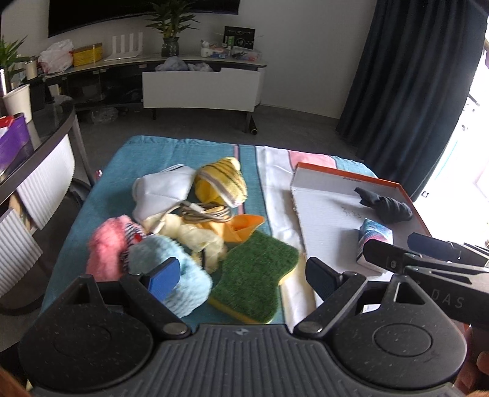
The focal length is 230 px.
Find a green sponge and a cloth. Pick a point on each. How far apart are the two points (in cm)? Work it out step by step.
Green sponge: at (255, 266), depth: about 20.3 cm
Cloth: at (219, 182), depth: about 26.4 cm
Offset in the image plane: about 9.2 cm
Depth offset = 26.4 - 20.3 = 6.1 cm
Total distance = sqrt(offset in the image plane^2 + depth offset^2) = sqrt(9.2^2 + 6.1^2) = 11.0 cm
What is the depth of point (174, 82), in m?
0.858
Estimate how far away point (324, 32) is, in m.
0.999
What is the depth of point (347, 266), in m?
0.251
